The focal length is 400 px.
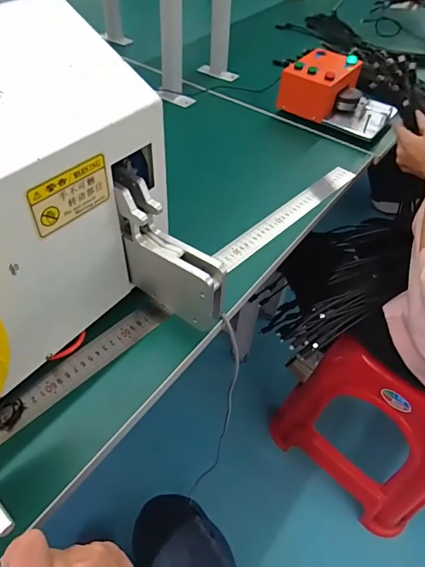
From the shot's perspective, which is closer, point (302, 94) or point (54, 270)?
point (54, 270)

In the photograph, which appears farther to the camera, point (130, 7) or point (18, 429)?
point (130, 7)

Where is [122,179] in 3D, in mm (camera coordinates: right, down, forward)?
(-91, -106, 410)

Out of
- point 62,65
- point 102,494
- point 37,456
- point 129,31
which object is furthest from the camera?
point 129,31

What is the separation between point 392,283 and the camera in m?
0.742

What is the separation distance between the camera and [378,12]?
140.2cm

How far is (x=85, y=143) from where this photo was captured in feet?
1.096

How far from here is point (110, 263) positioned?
1.466 ft

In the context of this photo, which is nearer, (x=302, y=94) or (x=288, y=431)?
(x=302, y=94)

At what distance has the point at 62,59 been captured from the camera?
354 millimetres

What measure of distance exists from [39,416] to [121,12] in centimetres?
109.6

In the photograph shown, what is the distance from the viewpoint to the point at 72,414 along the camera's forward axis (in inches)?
16.38

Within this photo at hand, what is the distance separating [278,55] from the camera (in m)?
1.090

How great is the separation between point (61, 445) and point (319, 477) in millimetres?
925

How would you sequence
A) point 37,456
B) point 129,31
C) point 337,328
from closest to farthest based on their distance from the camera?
1. point 37,456
2. point 337,328
3. point 129,31

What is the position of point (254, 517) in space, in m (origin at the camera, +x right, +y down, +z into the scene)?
(0.120, 0.672, 1.155)

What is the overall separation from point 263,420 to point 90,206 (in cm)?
97.0

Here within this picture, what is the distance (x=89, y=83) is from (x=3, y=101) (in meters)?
0.076

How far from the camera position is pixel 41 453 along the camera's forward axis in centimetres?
38.9

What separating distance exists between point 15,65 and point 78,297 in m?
0.220

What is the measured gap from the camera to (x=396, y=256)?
0.739 m

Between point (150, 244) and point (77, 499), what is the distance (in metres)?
0.842

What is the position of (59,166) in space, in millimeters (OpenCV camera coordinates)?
(-123, -94, 324)
